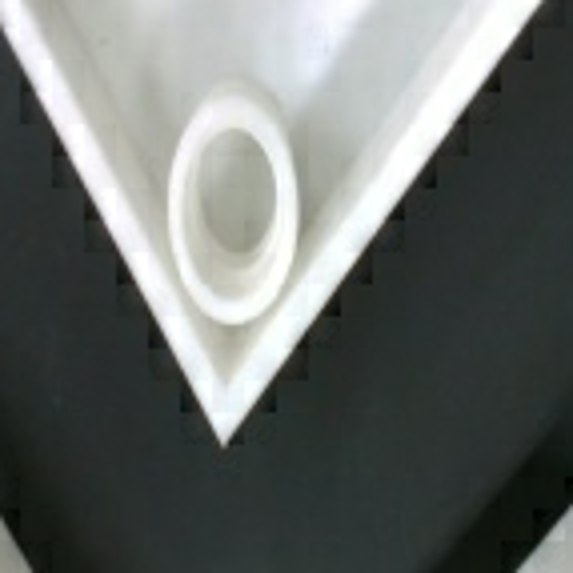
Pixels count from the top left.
How far back from the lens is the tray located at (370, 22) in meters? Format: JSON Answer: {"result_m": 0.179}
what is distance of the point at (374, 502) to the camera
Answer in meters. Format: JSON Answer: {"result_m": 0.197}
i need the depth for the point at (538, 326)
Answer in meters. Format: JSON Answer: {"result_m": 0.191}
How far does the camera sit from the point at (290, 214) in meters? Format: JSON Answer: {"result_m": 0.159}
